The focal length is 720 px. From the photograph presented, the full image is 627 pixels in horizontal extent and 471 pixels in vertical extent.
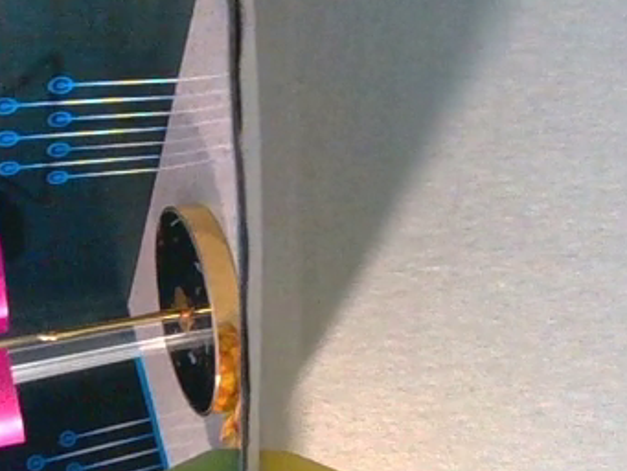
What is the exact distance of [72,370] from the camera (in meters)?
0.817

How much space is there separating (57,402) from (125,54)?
0.480 m

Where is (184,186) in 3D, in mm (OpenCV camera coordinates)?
(-99, -37, 546)

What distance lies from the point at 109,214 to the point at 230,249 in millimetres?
222

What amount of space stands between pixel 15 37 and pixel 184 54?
0.115 metres

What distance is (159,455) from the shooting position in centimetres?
81.5

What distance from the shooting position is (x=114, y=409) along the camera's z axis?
82.5 centimetres

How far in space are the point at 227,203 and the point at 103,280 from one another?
34.1 centimetres

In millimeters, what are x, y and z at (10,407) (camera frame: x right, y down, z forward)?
(-233, 133, 535)

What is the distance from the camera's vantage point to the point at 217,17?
43.4 centimetres

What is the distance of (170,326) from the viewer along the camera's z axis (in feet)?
1.845

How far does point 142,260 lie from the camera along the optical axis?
723 millimetres

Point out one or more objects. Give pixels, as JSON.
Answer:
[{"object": "pale sheet", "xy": [535, 142]}]

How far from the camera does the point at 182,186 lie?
0.552 m

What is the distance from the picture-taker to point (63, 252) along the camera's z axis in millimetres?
679
